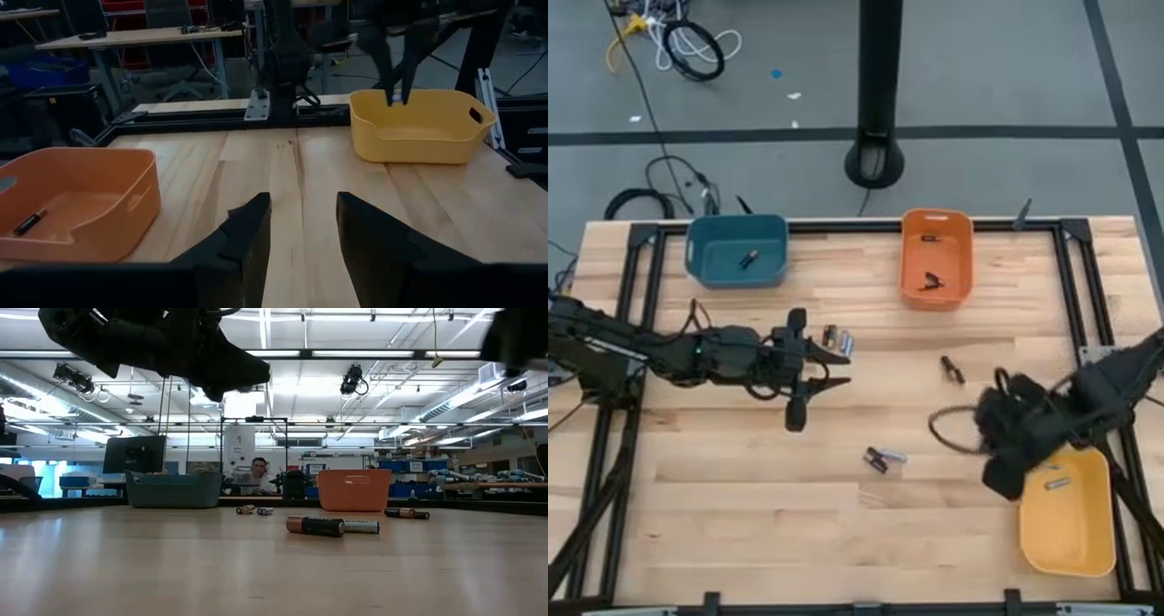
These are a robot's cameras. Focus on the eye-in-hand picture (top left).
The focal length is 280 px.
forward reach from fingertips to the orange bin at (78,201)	27 cm
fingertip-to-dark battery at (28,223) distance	43 cm
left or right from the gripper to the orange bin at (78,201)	Left
